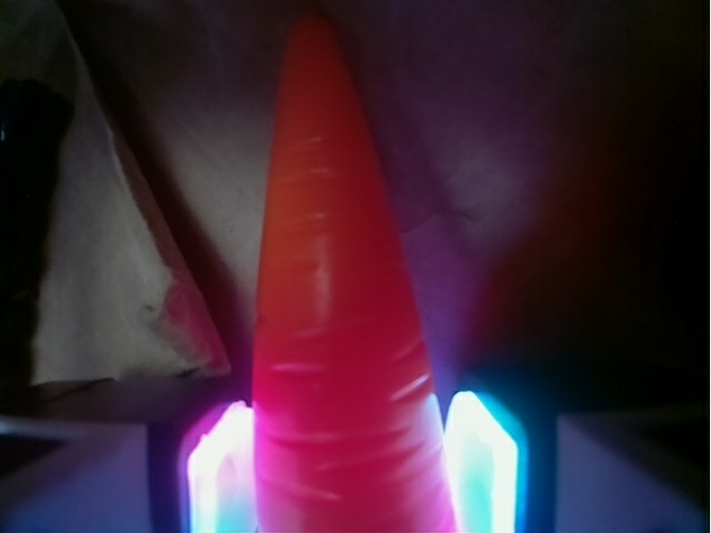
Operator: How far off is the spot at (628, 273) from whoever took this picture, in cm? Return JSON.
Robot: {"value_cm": 6.1}
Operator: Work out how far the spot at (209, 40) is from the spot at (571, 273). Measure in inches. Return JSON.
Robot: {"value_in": 3.1}
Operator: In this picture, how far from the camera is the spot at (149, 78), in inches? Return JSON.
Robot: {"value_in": 2.7}
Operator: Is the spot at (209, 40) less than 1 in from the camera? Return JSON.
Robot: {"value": false}
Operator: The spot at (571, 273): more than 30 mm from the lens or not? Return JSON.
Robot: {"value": true}
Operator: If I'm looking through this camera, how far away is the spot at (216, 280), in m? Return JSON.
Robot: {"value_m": 0.069}
